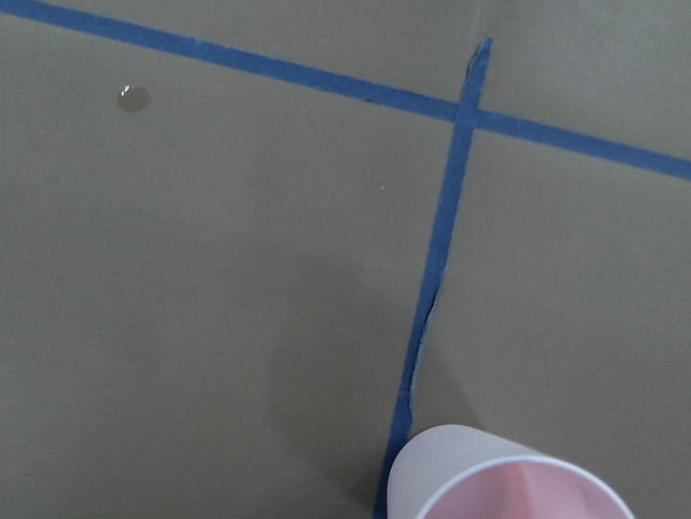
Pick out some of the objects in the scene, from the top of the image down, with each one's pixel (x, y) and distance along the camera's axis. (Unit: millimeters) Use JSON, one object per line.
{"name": "blue tape", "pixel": [64, 17], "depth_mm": 238}
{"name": "blue tape", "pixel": [468, 107], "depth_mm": 242}
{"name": "blue tape", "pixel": [497, 122], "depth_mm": 242}

